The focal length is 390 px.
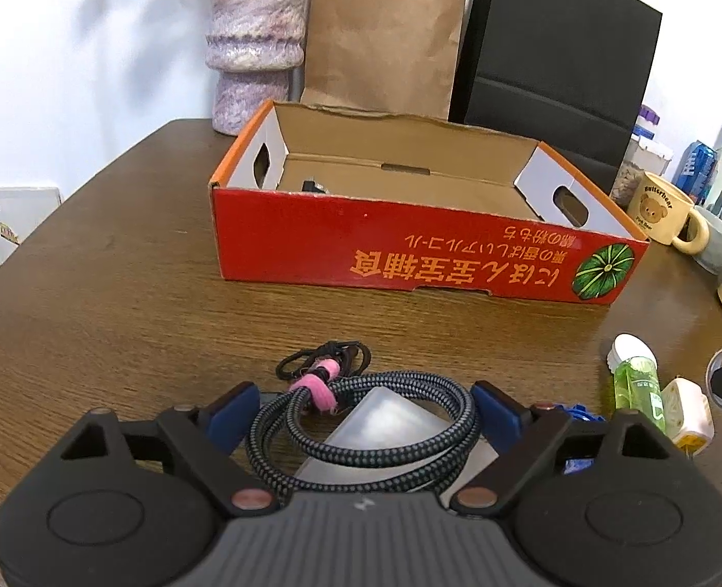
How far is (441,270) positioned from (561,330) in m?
0.106

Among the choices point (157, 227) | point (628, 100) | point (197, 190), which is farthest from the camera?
point (628, 100)

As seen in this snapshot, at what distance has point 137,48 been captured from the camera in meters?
0.471

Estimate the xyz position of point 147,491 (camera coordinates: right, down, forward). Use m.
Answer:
(-0.039, 0.036, 0.055)

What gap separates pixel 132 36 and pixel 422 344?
0.670 metres

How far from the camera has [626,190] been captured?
490mm

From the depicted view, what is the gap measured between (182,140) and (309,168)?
0.204 meters

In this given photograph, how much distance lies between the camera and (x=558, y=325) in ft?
0.869

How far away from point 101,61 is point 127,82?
78 millimetres

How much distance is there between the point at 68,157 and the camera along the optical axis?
1.949 feet

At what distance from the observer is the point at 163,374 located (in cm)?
19.0

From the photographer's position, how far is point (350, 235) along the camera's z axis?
9.07 inches

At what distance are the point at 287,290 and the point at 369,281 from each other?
5.5cm

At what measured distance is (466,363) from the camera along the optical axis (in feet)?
0.744

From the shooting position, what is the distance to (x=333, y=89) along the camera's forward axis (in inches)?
18.89

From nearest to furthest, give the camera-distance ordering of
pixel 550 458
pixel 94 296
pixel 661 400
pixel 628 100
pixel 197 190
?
pixel 550 458, pixel 661 400, pixel 94 296, pixel 197 190, pixel 628 100

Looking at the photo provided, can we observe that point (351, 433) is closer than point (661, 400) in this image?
Yes

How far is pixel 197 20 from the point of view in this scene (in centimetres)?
45.1

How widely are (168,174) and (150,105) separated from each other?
0.305m

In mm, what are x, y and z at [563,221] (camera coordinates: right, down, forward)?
(214, -77, 363)

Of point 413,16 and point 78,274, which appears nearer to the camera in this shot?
point 78,274

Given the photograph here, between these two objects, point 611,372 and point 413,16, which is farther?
point 413,16

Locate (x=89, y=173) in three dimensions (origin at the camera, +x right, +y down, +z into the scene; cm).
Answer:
(-56.2, -24.7, 62.2)
